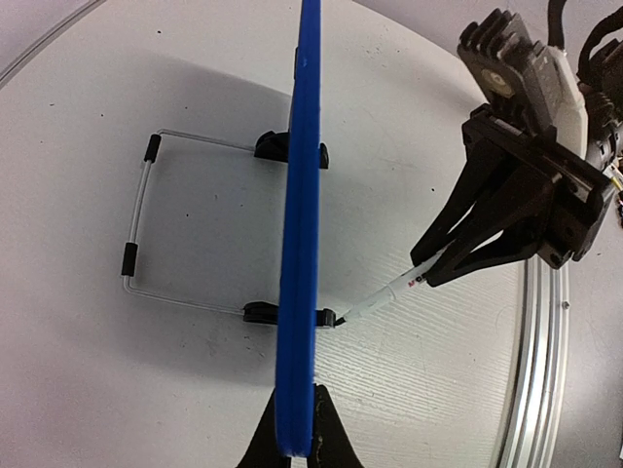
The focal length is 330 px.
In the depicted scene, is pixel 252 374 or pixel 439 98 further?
pixel 439 98

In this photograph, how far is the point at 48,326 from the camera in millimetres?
209

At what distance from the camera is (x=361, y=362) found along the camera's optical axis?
268mm

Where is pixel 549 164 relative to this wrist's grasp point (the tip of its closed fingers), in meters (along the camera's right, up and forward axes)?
(0.130, 0.086, 0.046)

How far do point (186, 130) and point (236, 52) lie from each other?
14.3 cm

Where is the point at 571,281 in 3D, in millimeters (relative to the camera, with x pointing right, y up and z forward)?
(395, -78, 372)

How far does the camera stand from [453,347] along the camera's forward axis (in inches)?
11.58

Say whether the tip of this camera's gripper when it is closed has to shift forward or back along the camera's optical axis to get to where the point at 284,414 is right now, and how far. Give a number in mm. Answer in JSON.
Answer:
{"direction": "back", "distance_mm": 44}

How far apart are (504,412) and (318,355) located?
23.1 centimetres

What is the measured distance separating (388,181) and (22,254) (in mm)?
376

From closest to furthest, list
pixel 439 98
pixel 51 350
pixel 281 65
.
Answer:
pixel 51 350 → pixel 281 65 → pixel 439 98

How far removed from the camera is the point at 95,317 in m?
0.225

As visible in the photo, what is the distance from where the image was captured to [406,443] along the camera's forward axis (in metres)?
0.246

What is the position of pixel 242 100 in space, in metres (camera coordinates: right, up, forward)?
(-0.067, 0.141, 0.345)

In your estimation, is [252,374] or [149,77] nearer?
[252,374]

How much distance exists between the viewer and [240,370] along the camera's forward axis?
0.792 ft

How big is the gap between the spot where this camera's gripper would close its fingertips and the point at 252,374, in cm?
16.7

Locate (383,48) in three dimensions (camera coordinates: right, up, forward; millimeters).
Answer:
(126, 284, 463)

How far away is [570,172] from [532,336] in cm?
27.6

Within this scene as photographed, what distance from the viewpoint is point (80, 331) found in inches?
8.54

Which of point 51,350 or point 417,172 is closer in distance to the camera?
point 51,350

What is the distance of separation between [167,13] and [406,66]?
368mm

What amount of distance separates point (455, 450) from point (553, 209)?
250mm

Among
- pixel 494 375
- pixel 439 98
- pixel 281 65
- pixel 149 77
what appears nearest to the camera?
pixel 494 375

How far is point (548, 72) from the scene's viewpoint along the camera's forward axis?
97mm

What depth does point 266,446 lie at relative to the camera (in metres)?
0.061

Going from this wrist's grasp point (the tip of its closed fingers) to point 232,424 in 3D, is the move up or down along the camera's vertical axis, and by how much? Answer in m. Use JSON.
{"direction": "down", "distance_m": 0.100}
